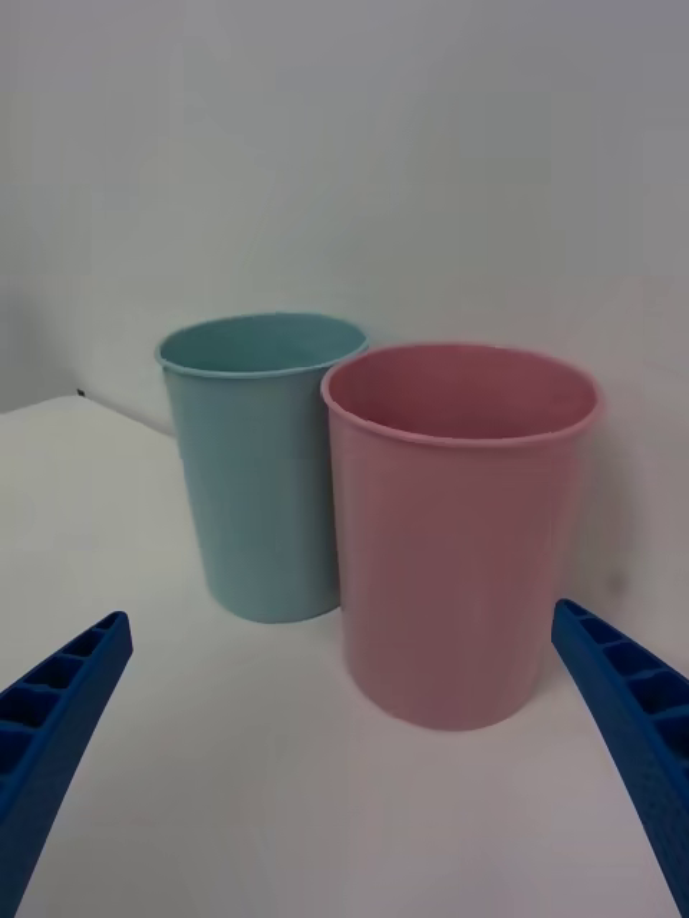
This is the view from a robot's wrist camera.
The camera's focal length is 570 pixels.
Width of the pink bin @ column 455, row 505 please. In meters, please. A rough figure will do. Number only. 0.14
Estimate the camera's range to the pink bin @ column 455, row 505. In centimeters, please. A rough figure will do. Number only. 29
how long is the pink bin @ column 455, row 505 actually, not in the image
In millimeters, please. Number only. 263
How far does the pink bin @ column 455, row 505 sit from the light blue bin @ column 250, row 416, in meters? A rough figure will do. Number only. 0.16
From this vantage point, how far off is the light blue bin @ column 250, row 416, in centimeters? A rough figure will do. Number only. 38
